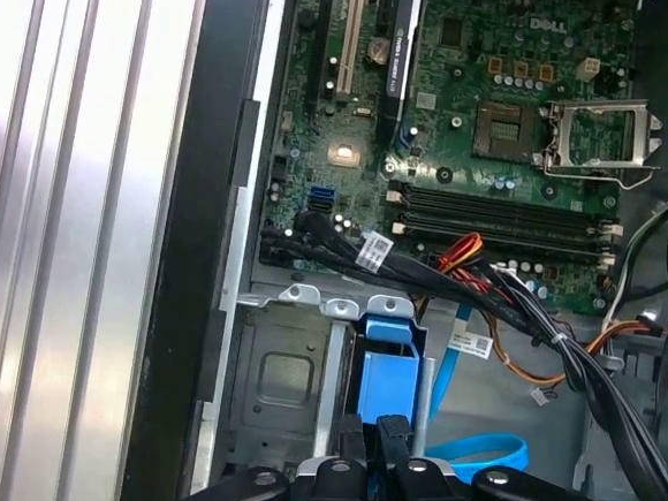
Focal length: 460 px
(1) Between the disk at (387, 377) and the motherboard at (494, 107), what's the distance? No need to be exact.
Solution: 9 inches.
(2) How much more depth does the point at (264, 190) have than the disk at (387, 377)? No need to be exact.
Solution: 6 inches.
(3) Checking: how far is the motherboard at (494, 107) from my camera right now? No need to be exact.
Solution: 13 inches.
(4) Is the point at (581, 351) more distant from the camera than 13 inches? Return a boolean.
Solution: False
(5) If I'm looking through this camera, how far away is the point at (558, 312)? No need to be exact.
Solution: 12 inches.
